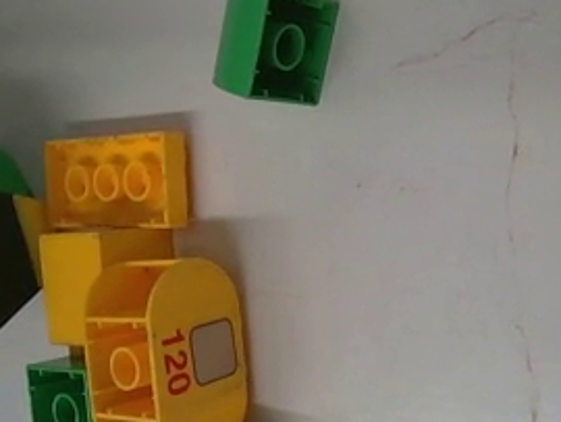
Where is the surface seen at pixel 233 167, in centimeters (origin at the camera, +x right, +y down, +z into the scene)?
(-1.4, -1.4, 27.7)

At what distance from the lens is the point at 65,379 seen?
278 mm

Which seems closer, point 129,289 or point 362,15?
point 362,15

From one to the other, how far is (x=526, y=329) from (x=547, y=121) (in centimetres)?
5.5

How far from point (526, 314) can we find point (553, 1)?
8.1 centimetres

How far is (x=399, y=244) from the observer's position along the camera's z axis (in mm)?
236

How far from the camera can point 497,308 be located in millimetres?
216

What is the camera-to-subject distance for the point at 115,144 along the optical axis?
0.296 metres

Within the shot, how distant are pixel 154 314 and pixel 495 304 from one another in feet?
0.325

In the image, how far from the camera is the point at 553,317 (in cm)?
20.6

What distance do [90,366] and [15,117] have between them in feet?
0.434

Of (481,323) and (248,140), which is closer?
(481,323)

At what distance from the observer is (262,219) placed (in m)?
0.269

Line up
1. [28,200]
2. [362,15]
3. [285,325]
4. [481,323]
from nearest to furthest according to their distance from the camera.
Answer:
[481,323] < [362,15] < [285,325] < [28,200]

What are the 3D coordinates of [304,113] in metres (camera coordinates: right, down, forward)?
(0.008, -0.030, 0.257)

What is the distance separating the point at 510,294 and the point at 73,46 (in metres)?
0.196

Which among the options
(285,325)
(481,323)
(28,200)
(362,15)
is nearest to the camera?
(481,323)

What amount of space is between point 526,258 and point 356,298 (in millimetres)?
58

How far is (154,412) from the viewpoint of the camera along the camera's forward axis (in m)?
0.250

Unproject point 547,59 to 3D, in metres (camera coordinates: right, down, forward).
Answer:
(0.068, -0.039, 0.205)

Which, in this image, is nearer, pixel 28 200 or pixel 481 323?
pixel 481 323

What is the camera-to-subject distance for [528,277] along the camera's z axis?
21.0cm

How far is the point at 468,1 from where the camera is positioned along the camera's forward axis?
0.219 metres
